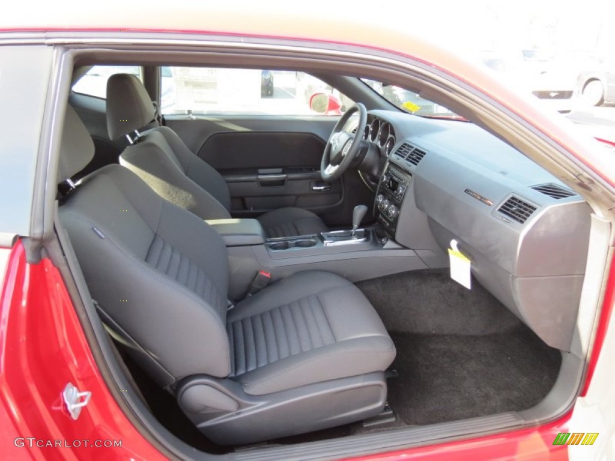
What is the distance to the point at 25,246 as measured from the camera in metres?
0.82

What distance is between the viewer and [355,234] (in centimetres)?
225

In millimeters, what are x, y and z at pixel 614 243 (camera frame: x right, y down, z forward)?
(723, 30, 1080)

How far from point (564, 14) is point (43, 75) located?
21562 millimetres

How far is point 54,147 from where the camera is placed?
2.84 ft

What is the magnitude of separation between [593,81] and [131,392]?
11.0 m

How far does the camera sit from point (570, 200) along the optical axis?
1.24 meters

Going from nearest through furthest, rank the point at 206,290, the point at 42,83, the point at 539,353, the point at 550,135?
the point at 42,83, the point at 550,135, the point at 206,290, the point at 539,353

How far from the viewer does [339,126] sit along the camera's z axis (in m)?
2.72

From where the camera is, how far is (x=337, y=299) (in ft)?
5.55

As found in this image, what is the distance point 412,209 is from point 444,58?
3.80 feet

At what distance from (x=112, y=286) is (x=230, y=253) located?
873mm

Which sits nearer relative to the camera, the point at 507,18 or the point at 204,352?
the point at 204,352

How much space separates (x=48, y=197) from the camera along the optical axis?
856mm

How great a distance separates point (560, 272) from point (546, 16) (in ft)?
68.9

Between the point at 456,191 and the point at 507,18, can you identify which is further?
the point at 507,18

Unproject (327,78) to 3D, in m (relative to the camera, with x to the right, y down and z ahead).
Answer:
(0.13, -0.98, 2.96)

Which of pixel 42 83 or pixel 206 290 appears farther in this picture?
pixel 206 290

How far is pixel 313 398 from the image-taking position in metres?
1.34

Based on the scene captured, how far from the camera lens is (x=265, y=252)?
202cm

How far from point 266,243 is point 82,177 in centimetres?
89

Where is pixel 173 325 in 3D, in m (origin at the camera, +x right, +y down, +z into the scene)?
(-0.35, 0.25, 1.22)

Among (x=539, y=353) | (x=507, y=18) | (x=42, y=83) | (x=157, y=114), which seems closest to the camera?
(x=42, y=83)
